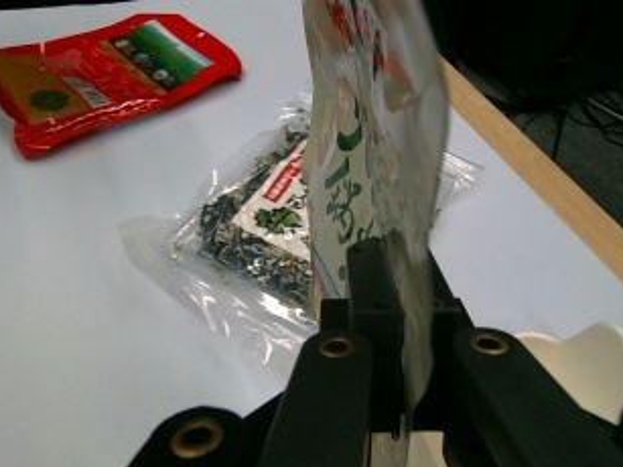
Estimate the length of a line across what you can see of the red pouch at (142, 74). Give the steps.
Actual span ≈ 21.0 cm
Edge pixels: (0, 104), (235, 55)
Apparent span = √((235 - 0)² + (104 - 55)²) = 240 px
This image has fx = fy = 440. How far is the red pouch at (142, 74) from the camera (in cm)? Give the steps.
Distance = focal length × actual span / apparent span = 440 × 21.0 / 240 = 38.5 cm
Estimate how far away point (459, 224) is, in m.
0.380
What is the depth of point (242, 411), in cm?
26.8
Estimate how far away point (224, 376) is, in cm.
27.9
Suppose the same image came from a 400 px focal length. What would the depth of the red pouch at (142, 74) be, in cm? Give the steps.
Distance = focal length × actual span / apparent span = 400 × 21.0 / 240 = 35.0 cm
